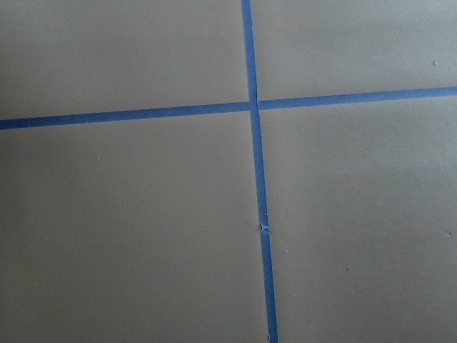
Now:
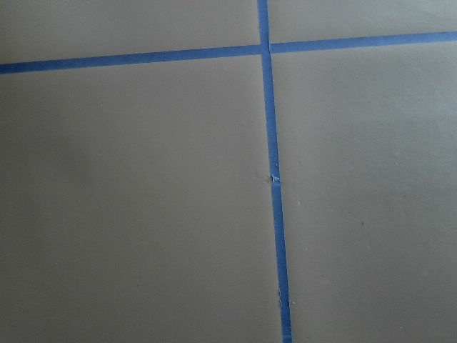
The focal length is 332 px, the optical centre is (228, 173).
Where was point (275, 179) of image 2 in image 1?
[264, 227]
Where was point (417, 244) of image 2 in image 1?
[399, 289]
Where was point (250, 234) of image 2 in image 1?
[240, 281]
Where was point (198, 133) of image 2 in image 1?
[190, 184]
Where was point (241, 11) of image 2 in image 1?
[231, 71]
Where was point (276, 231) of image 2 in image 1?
[265, 278]
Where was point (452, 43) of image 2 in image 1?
[428, 100]
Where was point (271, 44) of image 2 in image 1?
[259, 101]
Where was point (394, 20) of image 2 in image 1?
[374, 78]
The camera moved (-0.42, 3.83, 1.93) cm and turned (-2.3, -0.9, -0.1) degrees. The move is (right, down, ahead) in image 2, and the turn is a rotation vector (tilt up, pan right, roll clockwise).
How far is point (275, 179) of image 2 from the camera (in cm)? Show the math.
Match in image 1: (264, 227)
Lens distortion: small
Corrected for the turn = (264, 227) rotated by (2.3, 0.9, 0.1) degrees = (269, 214)
Shift in y = 214 - 179 = 35 px
Pixels from centre = 214 - 173 = 41 px
Depth = (focal length × move down - pixels from centre × move ahead) / shift = (332 × 3.83 - 41 × 1.93) / 35 = (1271.56 - 79.13) / 35 = 1192.43 / 35 = 34.1 cm
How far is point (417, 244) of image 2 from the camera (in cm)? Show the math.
Match in image 1: (399, 289)
Lens distortion: small
Corrected for the turn = (399, 289) rotated by (2.3, 0.9, 0.1) degrees = (403, 275)
Shift in y = 275 - 244 = 31 px
Pixels from centre = 275 - 173 = 102 px
Depth = (focal length × move down - pixels from centre × move ahead) / shift = (332 × 3.83 - 102 × 1.93) / 31 = (1271.56 - 196.86) / 31 = 1074.7 / 31 = 34.7 cm
